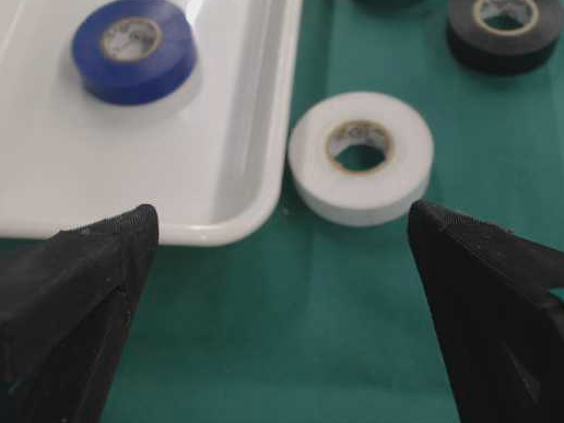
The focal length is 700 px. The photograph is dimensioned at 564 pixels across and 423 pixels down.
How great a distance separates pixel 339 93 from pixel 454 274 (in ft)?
0.943

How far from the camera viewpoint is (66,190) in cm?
39.3

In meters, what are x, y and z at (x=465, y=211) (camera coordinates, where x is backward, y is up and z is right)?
(-0.364, 0.000, 0.095)

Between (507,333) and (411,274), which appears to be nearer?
(507,333)

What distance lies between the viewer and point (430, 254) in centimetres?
14.9

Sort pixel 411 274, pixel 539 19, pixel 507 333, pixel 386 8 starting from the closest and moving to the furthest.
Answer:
pixel 507 333
pixel 411 274
pixel 539 19
pixel 386 8

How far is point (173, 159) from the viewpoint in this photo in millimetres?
397

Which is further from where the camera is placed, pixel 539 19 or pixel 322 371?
pixel 539 19

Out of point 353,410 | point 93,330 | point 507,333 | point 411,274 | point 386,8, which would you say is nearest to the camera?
point 507,333

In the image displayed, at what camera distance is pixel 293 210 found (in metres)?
0.374

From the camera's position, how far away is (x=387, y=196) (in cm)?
35.1

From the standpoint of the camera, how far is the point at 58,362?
0.131 m

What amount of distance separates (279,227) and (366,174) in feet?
0.177

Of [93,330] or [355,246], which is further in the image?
[355,246]

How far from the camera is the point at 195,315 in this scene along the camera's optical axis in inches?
13.74

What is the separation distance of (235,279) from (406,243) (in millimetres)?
89

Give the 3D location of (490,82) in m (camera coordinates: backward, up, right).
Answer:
(-0.405, 0.075, 0.121)

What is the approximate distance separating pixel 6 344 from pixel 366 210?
0.271 metres

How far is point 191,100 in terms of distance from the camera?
1.373ft

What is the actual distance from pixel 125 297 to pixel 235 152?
0.846 ft

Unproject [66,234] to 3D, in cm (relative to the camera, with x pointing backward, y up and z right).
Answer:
(-13.3, -0.4, -4.2)

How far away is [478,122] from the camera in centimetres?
39.1

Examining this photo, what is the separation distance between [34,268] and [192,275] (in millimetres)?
248
